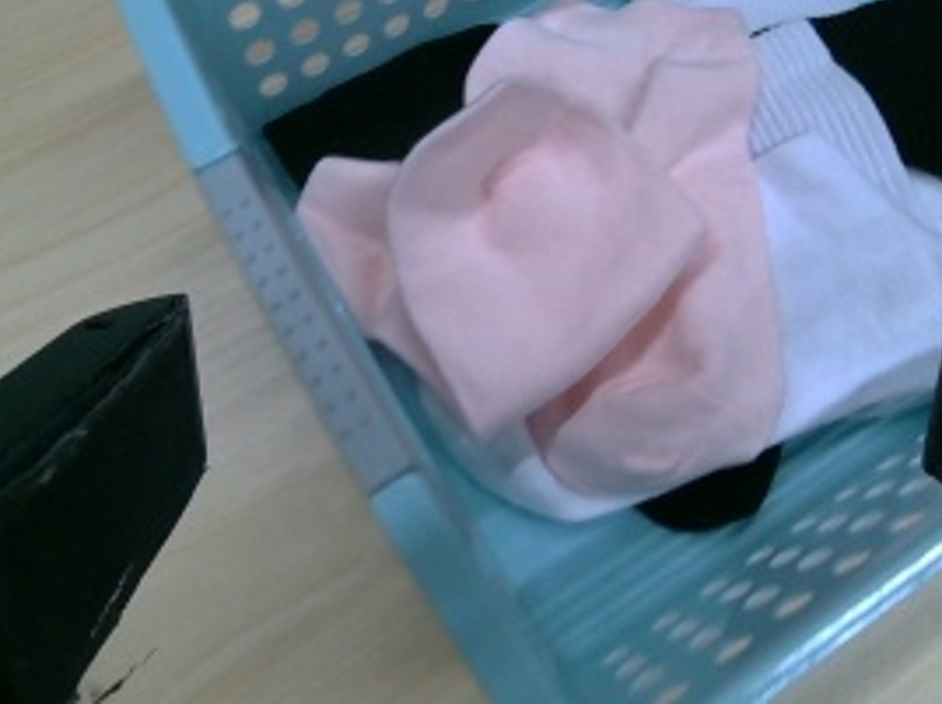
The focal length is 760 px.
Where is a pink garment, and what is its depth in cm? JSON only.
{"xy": [548, 257], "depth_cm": 20.8}
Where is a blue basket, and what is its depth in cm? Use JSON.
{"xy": [611, 607], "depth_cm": 21.0}
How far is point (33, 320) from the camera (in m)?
0.239
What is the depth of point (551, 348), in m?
0.202
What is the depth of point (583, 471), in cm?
20.4
